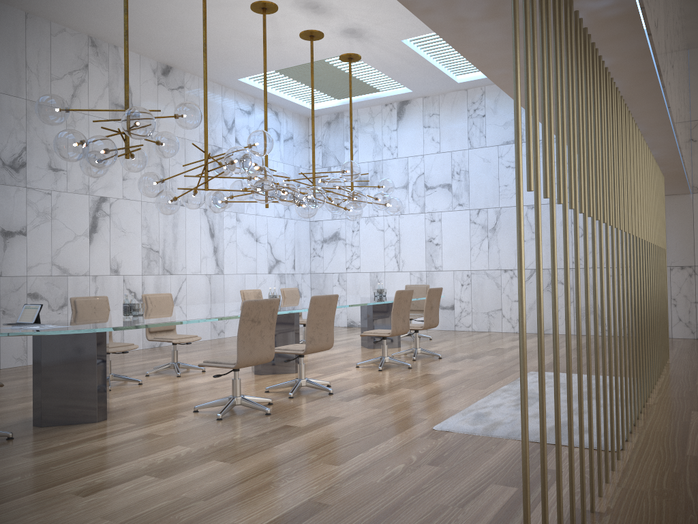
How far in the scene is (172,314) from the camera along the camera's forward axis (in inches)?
229

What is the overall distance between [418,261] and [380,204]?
4.42 meters

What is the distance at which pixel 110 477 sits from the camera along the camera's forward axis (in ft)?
11.9

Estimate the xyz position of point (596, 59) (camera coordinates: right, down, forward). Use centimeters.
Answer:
(140, -115, 343)

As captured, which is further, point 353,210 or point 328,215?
point 328,215

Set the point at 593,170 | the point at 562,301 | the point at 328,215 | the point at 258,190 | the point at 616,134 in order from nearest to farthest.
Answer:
the point at 593,170
the point at 616,134
the point at 258,190
the point at 562,301
the point at 328,215

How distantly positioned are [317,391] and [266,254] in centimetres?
718

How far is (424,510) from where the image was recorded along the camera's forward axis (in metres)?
3.03

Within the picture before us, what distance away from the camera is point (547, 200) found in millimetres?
11661

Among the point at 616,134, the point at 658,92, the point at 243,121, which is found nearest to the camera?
the point at 616,134

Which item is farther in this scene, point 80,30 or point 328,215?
point 328,215

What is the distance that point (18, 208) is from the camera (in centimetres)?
841

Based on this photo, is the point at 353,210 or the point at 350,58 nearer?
the point at 353,210

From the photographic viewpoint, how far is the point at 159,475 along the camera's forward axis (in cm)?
365

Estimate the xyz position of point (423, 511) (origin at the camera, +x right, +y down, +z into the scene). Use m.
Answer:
(0.37, 1.25, 3.02)

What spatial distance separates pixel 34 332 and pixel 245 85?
8850 mm

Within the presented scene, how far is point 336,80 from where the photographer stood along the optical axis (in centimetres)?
1214

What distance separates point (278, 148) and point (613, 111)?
33.6 feet

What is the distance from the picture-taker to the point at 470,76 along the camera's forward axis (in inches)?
471

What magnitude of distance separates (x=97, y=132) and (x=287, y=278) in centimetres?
544

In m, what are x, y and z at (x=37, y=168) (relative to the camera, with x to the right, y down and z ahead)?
(-4.47, -1.34, 8.67)

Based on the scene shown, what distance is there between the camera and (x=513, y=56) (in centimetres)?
199

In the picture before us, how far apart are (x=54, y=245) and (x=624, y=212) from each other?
775 centimetres
